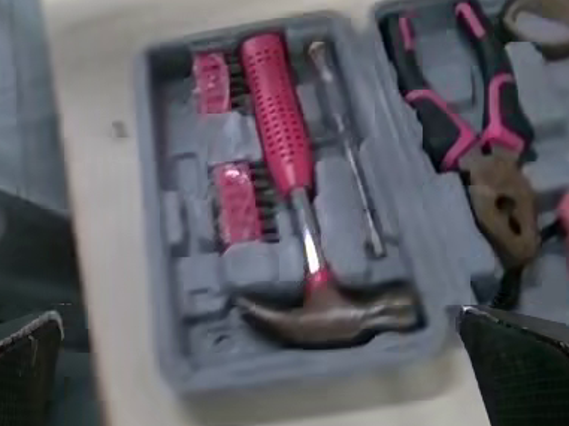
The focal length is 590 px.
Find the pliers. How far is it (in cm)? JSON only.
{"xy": [487, 154], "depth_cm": 27.2}
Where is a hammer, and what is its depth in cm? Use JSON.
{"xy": [332, 319], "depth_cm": 24.2}
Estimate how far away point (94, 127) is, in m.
0.333
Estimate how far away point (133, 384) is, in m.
0.260
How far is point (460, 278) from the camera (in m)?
0.244
